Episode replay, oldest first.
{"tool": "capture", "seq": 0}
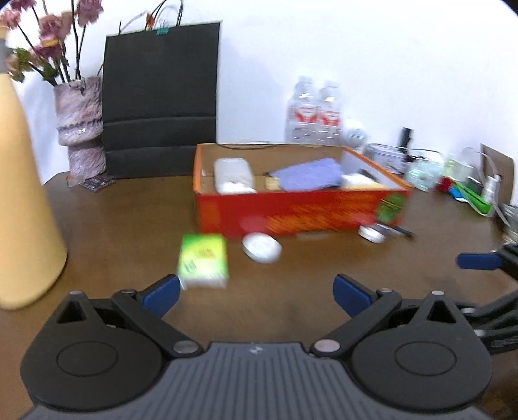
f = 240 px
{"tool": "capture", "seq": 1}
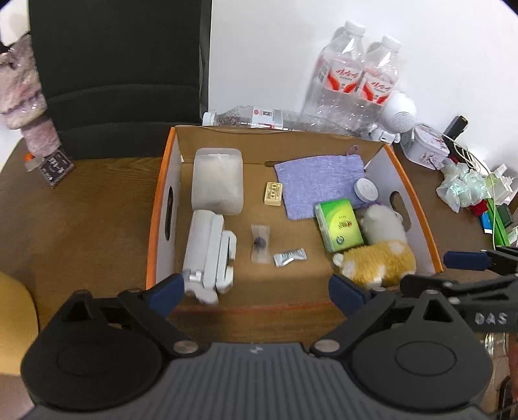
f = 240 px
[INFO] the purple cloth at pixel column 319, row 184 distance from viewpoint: 33.4 centimetres
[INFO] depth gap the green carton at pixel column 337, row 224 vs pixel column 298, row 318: 4.1 centimetres
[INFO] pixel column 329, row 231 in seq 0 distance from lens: 34.0 centimetres
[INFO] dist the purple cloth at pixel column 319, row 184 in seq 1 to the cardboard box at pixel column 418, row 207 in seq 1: 14.7 centimetres
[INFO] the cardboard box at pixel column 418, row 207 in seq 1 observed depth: 27.8 centimetres
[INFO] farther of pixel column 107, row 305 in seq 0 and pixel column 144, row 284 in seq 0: pixel column 144, row 284 in seq 0
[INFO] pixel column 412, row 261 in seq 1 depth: 24.5 centimetres
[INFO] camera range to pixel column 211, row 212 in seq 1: 27.5 centimetres
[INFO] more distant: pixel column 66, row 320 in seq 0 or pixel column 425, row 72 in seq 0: pixel column 425, row 72 in seq 0
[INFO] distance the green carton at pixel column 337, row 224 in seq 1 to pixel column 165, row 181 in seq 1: 21.2 centimetres
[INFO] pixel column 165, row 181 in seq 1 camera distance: 24.5 centimetres
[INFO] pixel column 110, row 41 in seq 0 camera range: 32.5 centimetres
